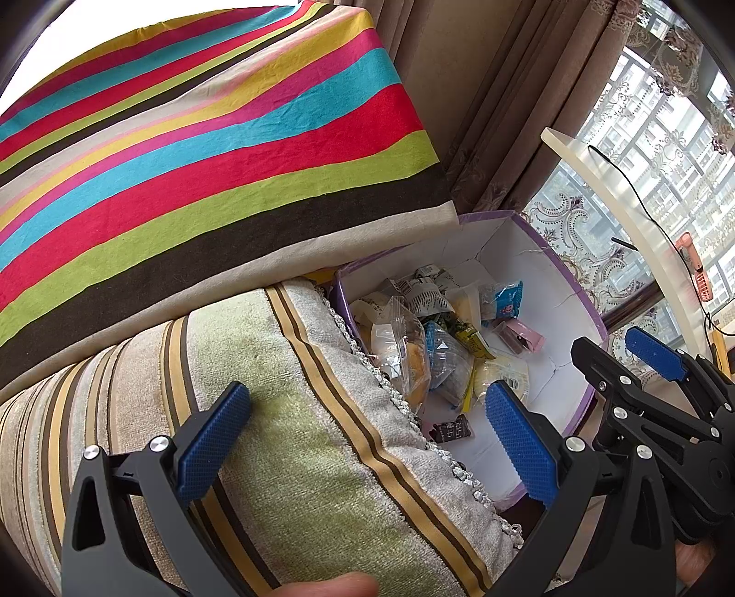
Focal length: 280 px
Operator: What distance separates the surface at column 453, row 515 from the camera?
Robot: About 3.4 in.
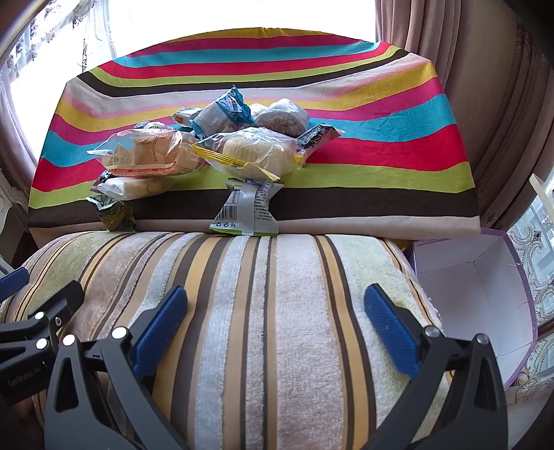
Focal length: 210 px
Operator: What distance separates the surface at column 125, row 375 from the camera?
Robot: About 1.6 in.
